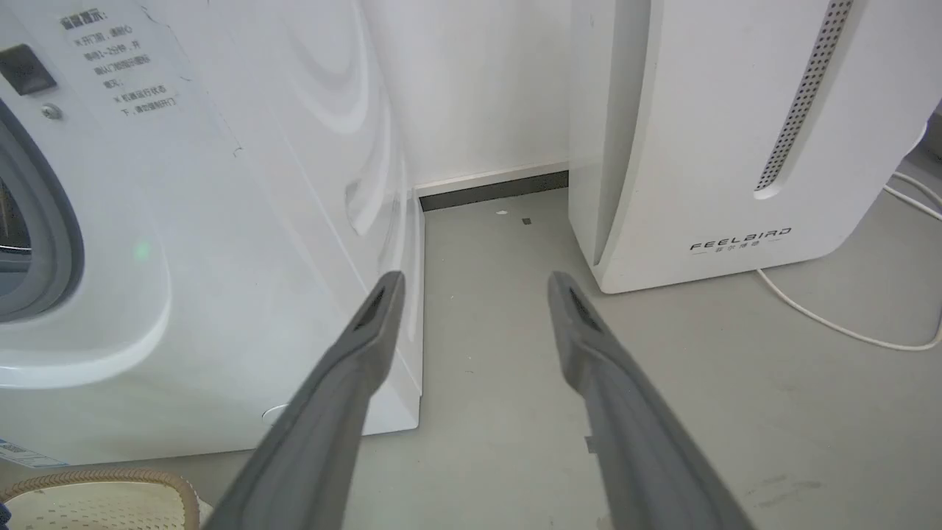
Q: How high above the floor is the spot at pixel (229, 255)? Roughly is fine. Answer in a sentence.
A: Its height is 356 mm.
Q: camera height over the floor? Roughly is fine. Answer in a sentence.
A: The camera is at 492 mm.
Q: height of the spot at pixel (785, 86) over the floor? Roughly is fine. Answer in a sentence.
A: Its height is 325 mm.
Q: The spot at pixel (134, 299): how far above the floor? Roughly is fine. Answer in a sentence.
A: It's 317 mm up.
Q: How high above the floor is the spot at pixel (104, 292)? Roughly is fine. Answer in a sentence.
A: Its height is 330 mm.
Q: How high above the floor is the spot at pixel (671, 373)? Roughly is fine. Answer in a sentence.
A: Its height is 0 mm.
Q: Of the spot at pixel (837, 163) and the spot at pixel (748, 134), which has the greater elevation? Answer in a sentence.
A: It's the spot at pixel (748, 134).
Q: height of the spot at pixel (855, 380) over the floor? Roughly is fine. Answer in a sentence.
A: It's 0 mm up.
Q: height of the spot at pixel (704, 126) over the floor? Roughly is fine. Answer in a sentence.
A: Its height is 294 mm.
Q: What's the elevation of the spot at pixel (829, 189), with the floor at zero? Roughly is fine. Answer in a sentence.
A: It's 171 mm up.
